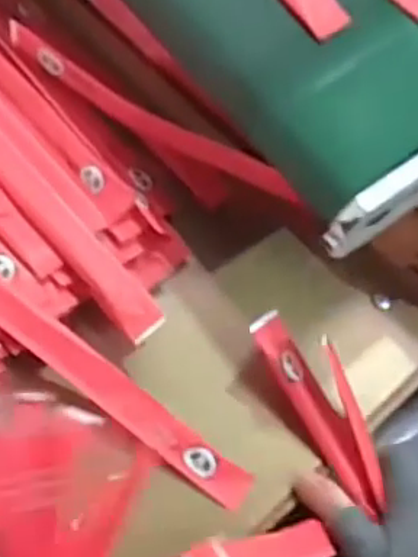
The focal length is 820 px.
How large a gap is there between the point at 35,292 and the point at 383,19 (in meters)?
0.253

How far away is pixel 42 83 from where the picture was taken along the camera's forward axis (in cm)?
55.2

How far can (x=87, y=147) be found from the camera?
0.535 metres

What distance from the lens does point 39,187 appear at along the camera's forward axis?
1.685ft

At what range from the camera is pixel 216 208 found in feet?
1.807

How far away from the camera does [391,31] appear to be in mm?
483

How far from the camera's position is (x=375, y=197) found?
1.424 feet

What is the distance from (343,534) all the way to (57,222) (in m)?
0.252

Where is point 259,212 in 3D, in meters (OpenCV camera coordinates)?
(0.032, -0.042, 0.546)

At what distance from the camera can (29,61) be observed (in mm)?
558

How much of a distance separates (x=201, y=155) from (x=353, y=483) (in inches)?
9.17

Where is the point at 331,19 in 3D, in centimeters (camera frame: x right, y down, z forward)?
(6.8, -14.3, 47.7)

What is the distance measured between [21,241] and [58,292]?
0.130 ft

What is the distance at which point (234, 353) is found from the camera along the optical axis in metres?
0.521

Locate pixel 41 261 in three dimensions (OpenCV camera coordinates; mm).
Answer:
(-101, -10, 491)

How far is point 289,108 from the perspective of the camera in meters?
0.488
